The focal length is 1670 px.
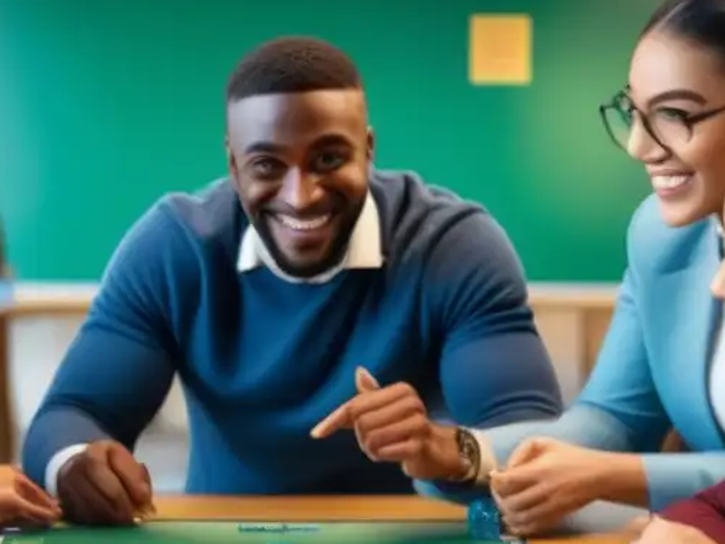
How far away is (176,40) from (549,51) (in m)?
1.14

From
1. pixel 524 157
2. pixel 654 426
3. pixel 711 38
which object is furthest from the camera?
pixel 524 157

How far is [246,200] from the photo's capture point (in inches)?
93.4

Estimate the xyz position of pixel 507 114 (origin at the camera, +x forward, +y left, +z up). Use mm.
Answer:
(5177, -439, 481)

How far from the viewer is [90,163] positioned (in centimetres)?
512

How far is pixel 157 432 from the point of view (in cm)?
510

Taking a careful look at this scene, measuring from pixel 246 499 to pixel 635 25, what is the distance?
3.35 metres

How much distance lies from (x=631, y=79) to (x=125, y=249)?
0.85 m

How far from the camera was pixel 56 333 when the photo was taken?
5172 mm

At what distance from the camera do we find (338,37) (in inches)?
202

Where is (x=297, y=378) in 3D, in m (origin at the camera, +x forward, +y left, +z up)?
(2.46, 0.10, -0.16)

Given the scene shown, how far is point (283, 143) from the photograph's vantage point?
7.57ft

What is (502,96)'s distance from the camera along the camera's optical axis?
5.18m

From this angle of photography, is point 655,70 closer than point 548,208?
Yes

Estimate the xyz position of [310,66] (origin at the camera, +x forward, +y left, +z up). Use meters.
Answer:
(2.30, 0.07, 0.28)

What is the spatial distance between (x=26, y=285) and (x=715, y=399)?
10.8 ft

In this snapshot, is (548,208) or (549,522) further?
(548,208)

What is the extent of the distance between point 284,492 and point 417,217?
46cm

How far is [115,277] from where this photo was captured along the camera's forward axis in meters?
2.49

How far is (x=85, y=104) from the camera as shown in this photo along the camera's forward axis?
511 cm

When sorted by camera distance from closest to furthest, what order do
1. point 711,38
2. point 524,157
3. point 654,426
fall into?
point 711,38
point 654,426
point 524,157

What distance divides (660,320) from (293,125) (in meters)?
0.56

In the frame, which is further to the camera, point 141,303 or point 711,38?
point 141,303
